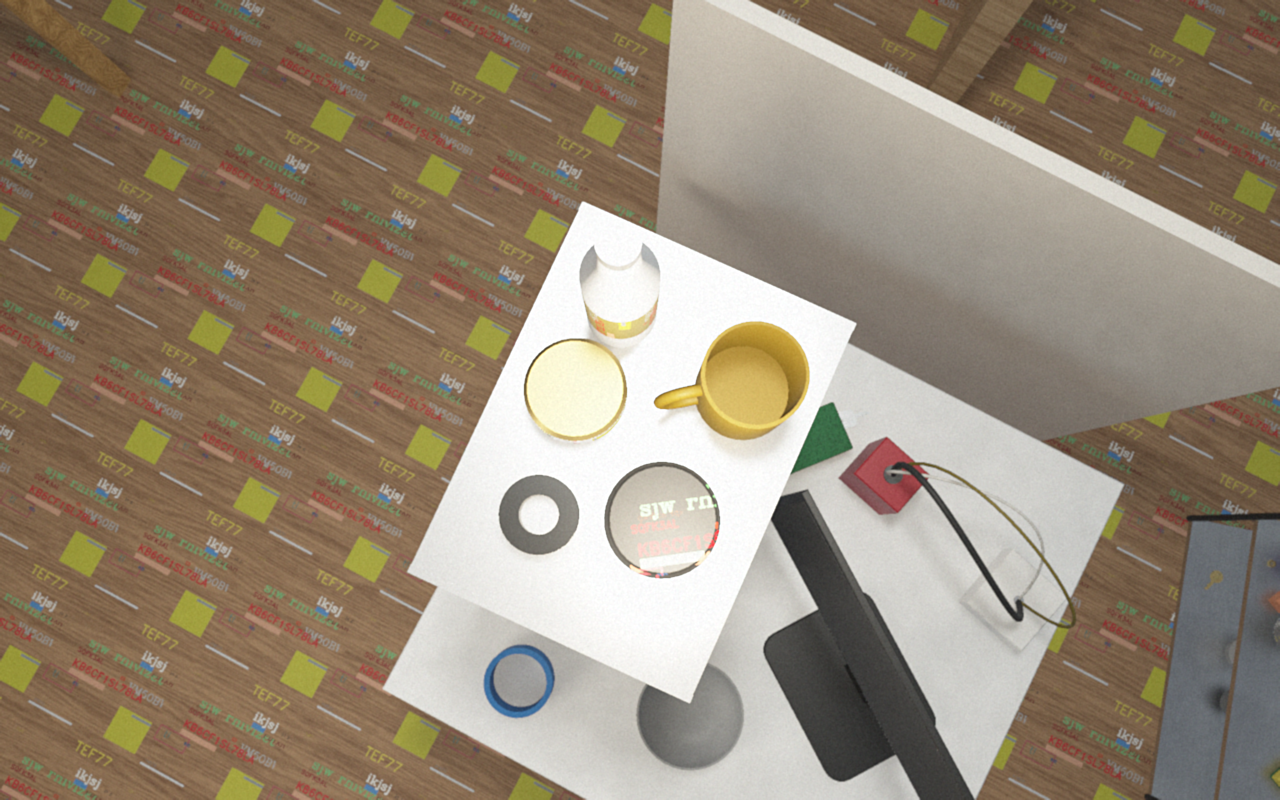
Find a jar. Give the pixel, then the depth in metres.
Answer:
(662,520), 0.834 metres

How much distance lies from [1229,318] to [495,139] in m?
1.68

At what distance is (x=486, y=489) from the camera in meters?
0.94

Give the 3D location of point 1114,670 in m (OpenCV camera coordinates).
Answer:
(0.997, 0.568, 2.384)

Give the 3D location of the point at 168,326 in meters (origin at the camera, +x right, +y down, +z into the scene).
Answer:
(-1.022, -0.159, 2.458)

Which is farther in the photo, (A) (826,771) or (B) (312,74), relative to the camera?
(B) (312,74)

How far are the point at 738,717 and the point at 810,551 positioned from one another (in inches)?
15.54

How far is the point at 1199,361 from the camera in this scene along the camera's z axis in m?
1.38

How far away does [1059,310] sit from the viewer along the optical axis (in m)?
1.45

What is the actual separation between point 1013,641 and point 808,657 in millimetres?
274

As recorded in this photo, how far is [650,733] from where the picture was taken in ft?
5.03

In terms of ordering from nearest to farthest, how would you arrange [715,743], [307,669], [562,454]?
[562,454], [715,743], [307,669]

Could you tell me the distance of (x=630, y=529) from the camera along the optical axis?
2.733 feet

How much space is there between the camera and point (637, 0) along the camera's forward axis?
2.55 meters

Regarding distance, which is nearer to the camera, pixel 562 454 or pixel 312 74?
pixel 562 454

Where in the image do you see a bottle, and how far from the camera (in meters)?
[620,285], 0.780 meters

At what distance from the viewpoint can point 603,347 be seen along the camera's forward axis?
3.022 feet

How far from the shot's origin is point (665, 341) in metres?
0.95

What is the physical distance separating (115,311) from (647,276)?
2.02 m
